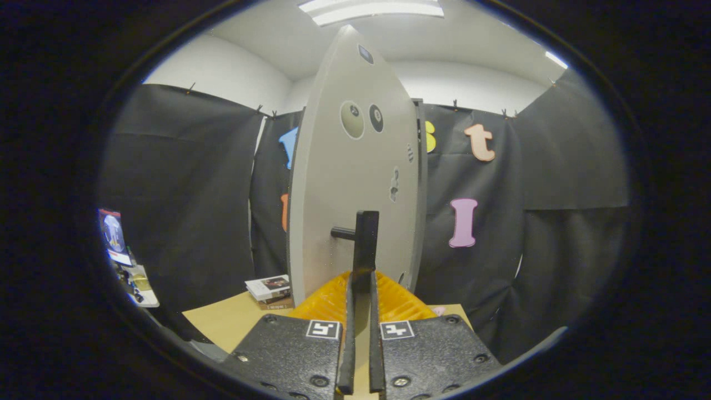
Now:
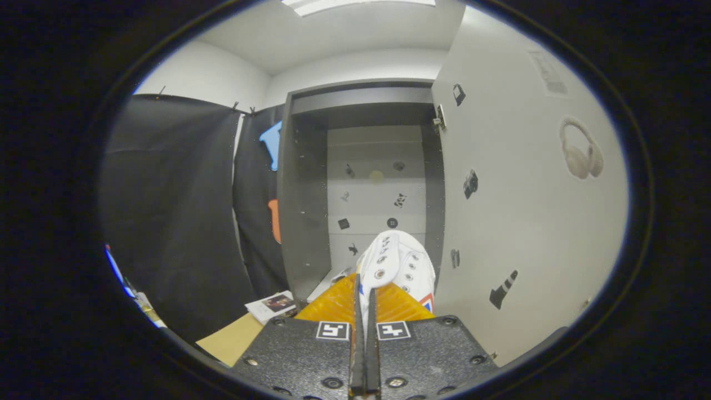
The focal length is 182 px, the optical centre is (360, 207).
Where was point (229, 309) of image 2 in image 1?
[228, 285]
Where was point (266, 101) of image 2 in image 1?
[287, 106]
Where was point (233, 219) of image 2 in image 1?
[247, 208]
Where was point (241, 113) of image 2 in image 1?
[264, 115]
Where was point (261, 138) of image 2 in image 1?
[280, 139]
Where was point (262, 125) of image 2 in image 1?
[282, 128]
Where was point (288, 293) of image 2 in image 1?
[285, 276]
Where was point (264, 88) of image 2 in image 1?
[286, 93]
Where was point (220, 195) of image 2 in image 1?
[238, 186]
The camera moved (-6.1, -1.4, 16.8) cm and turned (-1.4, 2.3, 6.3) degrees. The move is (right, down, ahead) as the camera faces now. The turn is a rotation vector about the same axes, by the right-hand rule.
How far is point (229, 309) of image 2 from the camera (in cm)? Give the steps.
Match in image 1: (228, 285)
Lens distortion: too large to triangulate
Depth ≈ 73.9 cm
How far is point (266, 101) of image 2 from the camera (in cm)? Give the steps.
Match in image 1: (287, 106)
Lens distortion: too large to triangulate
Depth ≈ 136.9 cm
